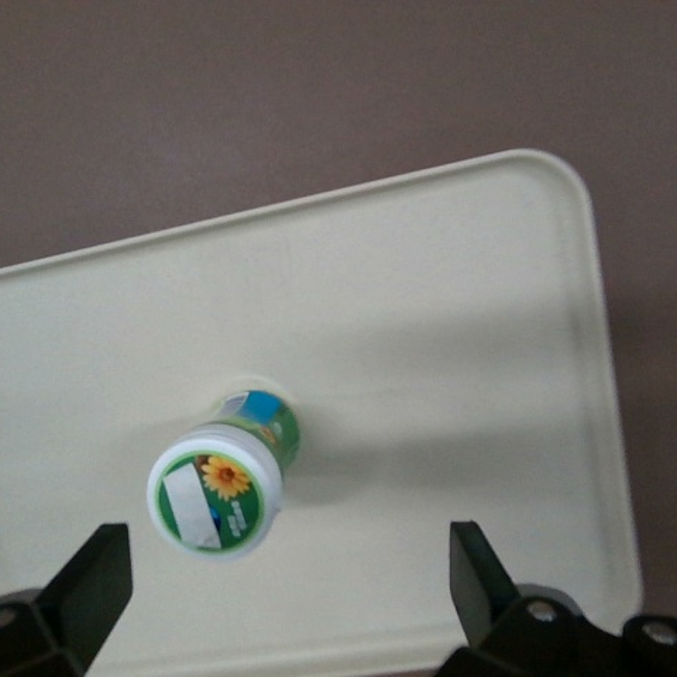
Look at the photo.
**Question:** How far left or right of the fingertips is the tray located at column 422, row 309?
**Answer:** 5.9 cm right

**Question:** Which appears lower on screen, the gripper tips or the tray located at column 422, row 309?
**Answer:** the gripper tips

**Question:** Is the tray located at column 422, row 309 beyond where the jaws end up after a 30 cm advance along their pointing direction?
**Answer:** no

